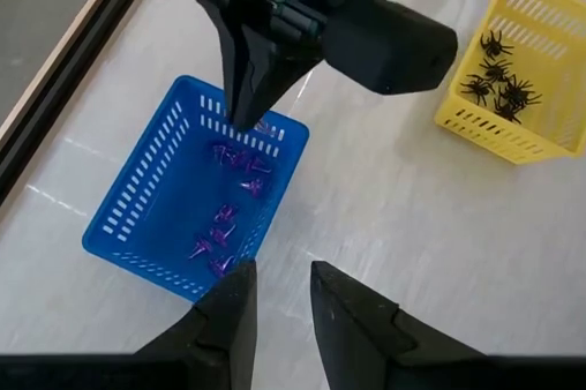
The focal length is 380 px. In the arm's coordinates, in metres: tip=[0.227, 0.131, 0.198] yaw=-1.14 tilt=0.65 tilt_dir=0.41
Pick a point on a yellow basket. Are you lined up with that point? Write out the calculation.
Yellow basket: pixel (560, 32)
Going straight down, the gripper lands at: (261, 309)
Offset right in the image ~ 0.285 m
Offset up in the image ~ 0.249 m
Image right, in the arm's axes = (cos(yaw), sin(yaw)) = (cos(-1.14), sin(-1.14)) = (0.418, -0.909)
Image up, in the arm's axes = (-sin(yaw), cos(yaw)) = (0.909, 0.418)
Move = offset right * image right + offset up * image up = 0.285 * (0.418, -0.909) + 0.249 * (0.909, 0.418) = (0.345, -0.155) m
Goal = tip + move = (0.227, 0.131) + (0.345, -0.155) = (0.572, -0.024) m
Distance to move = sqrt(0.345**2 + (-0.155)**2) = 0.378 m
Lined up (within 0.02 m)? 0.378 >= 0.02, so no
